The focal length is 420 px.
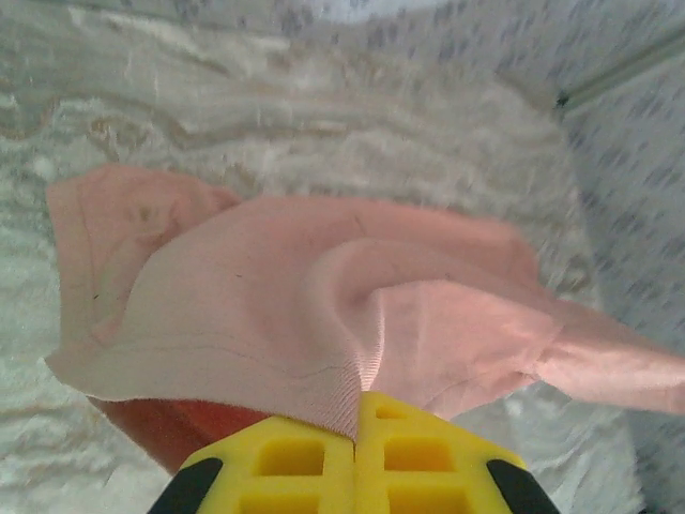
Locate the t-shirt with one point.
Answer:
(321,289)

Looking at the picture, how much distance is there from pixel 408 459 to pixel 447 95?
2.026 ft

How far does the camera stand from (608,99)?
2.355 feet

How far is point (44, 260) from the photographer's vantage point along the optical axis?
1.189 feet

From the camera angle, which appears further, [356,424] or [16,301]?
[16,301]

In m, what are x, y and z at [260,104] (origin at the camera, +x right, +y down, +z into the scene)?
(-0.099, -0.175, 0.477)

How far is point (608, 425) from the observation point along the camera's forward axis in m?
0.643

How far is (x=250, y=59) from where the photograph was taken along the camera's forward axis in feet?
1.578

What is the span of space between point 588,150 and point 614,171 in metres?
0.066

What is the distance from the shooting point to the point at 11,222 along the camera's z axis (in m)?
0.357

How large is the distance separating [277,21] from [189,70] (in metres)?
0.115

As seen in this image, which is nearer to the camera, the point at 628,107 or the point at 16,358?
the point at 16,358

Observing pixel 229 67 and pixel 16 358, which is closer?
pixel 16 358

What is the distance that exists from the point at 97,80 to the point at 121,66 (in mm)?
28

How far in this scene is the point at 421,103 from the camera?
58.4cm

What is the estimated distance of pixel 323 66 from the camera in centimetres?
52.3

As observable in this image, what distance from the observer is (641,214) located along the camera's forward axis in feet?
2.253

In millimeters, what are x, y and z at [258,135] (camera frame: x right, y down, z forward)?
(-100, -137, 470)
